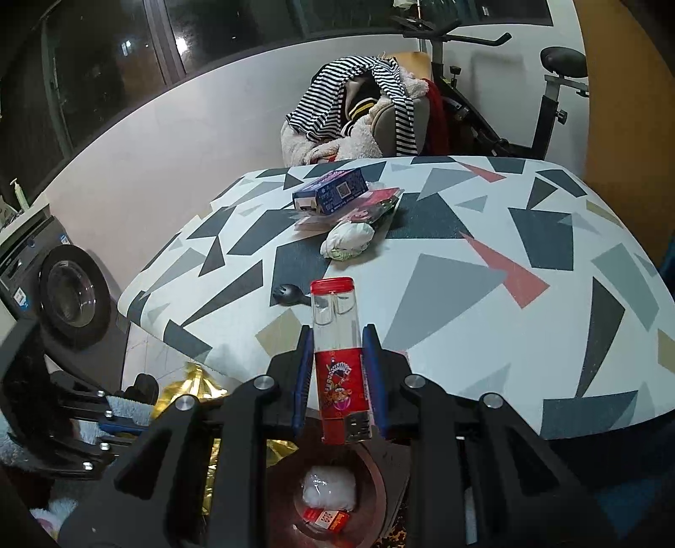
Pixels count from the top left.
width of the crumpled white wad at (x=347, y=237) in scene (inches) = 1.9
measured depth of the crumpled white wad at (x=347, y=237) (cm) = 30.1
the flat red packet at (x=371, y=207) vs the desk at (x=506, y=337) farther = flat red packet
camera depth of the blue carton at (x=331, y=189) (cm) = 33.9
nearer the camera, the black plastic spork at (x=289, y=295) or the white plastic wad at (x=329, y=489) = black plastic spork
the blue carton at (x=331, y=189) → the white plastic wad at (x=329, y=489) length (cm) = 54.3
